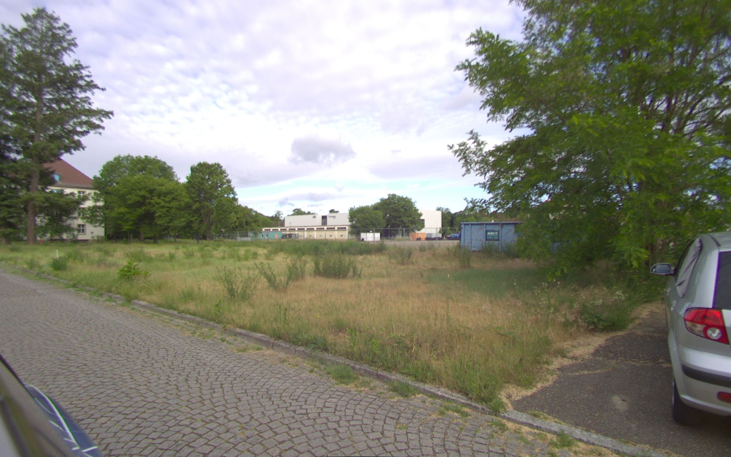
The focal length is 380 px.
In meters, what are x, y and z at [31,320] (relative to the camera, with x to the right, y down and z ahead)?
(-6.02, 1.66, 6.96)

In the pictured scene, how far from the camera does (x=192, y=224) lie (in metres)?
52.3

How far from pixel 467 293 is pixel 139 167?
8633cm

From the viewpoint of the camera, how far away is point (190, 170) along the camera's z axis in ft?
172

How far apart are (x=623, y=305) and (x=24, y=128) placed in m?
61.7

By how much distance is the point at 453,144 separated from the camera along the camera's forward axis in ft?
32.0

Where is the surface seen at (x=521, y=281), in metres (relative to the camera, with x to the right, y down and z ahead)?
(3.84, 1.25, 9.06)

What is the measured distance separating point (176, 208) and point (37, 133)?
18.0 meters

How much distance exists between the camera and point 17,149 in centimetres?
4805

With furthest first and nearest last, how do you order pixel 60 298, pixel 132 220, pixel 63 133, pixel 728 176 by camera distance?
pixel 132 220
pixel 63 133
pixel 60 298
pixel 728 176

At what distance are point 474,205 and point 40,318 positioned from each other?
29.3 feet

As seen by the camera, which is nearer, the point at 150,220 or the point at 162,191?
the point at 162,191

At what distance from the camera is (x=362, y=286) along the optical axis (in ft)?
34.0

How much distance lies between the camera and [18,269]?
19.0m

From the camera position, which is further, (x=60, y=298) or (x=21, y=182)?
(x=21, y=182)

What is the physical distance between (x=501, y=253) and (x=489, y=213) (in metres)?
9.77

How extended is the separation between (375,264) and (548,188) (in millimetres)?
9837

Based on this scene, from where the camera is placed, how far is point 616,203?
7713 mm

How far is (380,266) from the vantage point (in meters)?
16.9

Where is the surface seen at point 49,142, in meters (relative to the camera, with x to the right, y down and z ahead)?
(-40.59, -10.75, 49.66)

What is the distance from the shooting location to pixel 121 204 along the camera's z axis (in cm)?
6562

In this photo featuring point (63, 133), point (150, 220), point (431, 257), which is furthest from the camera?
point (150, 220)

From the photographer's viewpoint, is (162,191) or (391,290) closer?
(391,290)
